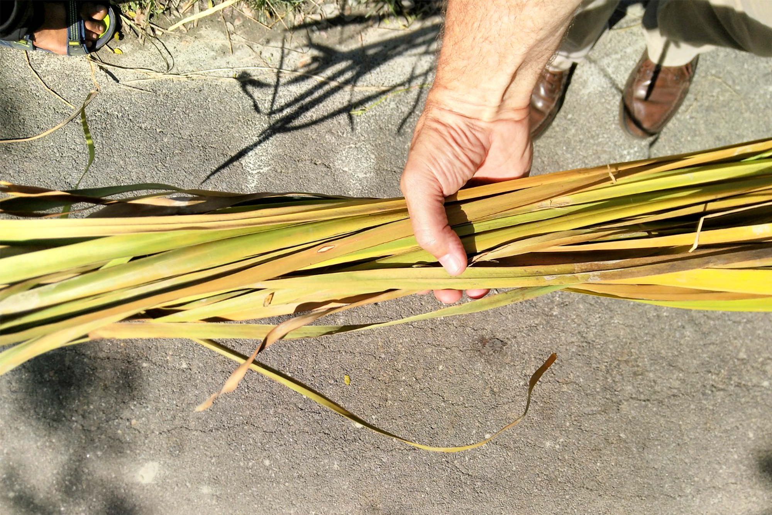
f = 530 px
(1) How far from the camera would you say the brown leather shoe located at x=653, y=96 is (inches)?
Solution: Around 30.2 inches.
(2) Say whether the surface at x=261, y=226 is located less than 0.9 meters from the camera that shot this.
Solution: Yep.
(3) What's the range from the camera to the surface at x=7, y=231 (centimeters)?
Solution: Around 43.2 centimeters.
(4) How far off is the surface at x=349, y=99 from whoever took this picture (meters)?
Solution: Around 0.775 meters.
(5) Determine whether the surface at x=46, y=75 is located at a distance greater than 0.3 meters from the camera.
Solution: Yep.
